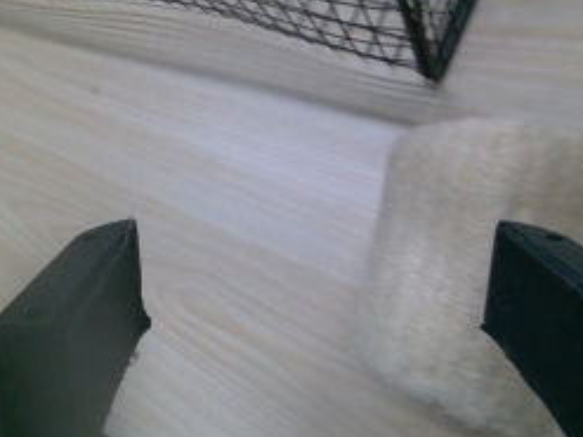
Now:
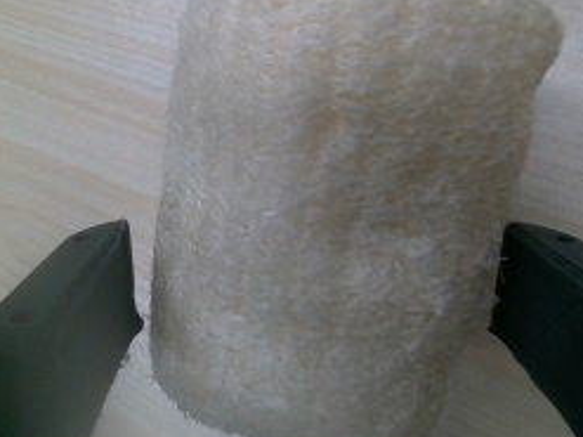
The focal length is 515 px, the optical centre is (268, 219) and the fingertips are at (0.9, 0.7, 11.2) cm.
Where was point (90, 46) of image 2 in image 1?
[275, 160]
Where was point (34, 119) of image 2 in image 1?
[219, 205]
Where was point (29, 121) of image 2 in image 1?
[214, 207]
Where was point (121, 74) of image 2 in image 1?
[297, 181]
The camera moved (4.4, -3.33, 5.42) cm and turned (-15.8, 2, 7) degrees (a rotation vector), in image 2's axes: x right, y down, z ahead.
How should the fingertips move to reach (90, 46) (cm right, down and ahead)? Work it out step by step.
In image 1: (275, 160)
Lens distortion: small
Corrected for the turn = (275, 160) rotated by (15.8, -2, -7) degrees = (240, 8)
Parallax in x = 240 − 90 = 150 px
Pixels from centre = 240 − 268 = -28 px
Depth = (focal length × move right − pixels from centre × move ahead) ÷ parallax = (515 × 4.4 − (-28) × 5.42) ÷ 150 = (2266 − (-151.76)) ÷ 150 = 2417.76 ÷ 150 = 16.1 cm
Right of the camera = (x − centre x) × depth ÷ focal length = (90 − 268) × 16.1 ÷ 515 = -5.6 cm
Down from the camera = (y − centre y) × depth ÷ focal length = (46 − 219) × 16.1 ÷ 515 = -5.4 cm
From the fingertips = (right, down, depth) − fingertips = (-5.6, -5.4, 16.1) − (0.9, 0.7, 11.2) = (-6.5, -6.1, 4.9) cm
Is that point where the fingertips would close? no
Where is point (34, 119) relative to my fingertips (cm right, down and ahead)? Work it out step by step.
In image 1: (219, 205)
Lens distortion: small
Corrected for the turn = (219, 205) rotated by (15.8, -2, -7) degrees = (188, 66)
Parallax in x = 188 − 34 = 154 px
Pixels from centre = 188 − 268 = -80 px
Depth = (focal length × move right − pixels from centre × move ahead) ÷ parallax = (515 × 4.4 − (-80) × 5.42) ÷ 154 = (2266 − (-433.6)) ÷ 154 = 2699.6 ÷ 154 = 17.5 cm
Right of the camera = (x − centre x) × depth ÷ focal length = (34 − 268) × 17.5 ÷ 515 = -8.0 cm
Down from the camera = (y − centre y) × depth ÷ focal length = (119 − 219) × 17.5 ÷ 515 = -3.4 cm
From the fingertips = (right, down, depth) − fingertips = (-8.0, -3.4, 17.5) − (0.9, 0.7, 11.2) = (-8.9, -4.1, 6.3) cm
Is that point where the fingertips would close? no
